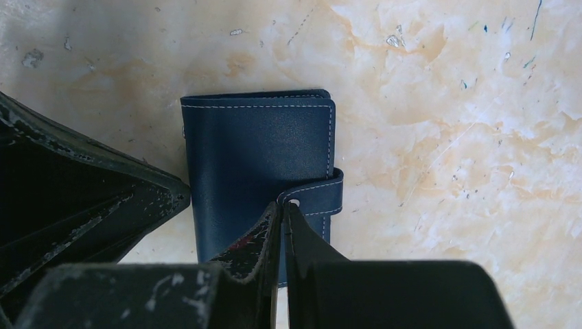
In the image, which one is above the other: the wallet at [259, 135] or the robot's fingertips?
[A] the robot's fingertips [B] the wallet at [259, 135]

B

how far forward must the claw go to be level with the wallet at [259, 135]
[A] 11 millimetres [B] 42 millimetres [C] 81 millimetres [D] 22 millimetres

D

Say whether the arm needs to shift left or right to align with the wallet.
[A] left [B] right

A

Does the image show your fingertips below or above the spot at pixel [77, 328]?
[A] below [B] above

B

